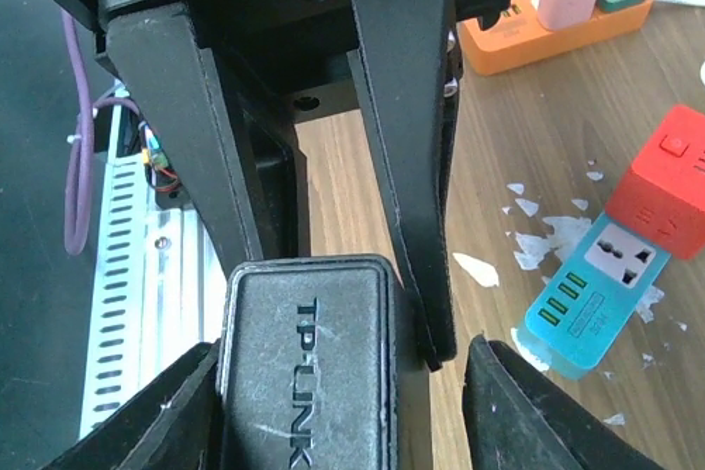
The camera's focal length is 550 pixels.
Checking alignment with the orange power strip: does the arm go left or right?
right
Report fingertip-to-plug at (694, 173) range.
approx. 0.291 meters
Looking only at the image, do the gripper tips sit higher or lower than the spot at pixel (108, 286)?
lower
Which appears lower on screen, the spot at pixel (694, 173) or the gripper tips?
the gripper tips
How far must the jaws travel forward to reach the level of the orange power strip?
approx. 0.384 meters
